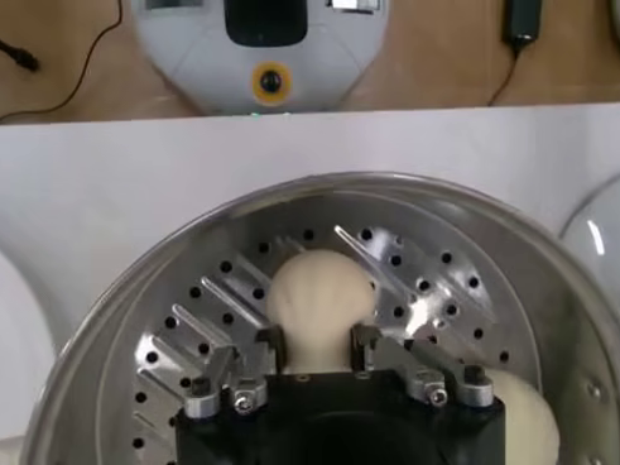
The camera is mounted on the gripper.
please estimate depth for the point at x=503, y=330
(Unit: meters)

Roughly 0.275 meters

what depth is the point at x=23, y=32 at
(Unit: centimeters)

Roughly 97.4 centimeters

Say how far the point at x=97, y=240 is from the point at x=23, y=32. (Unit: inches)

Roughly 36.2 inches

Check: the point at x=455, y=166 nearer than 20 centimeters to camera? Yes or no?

No

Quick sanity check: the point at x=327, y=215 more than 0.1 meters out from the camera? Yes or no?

Yes

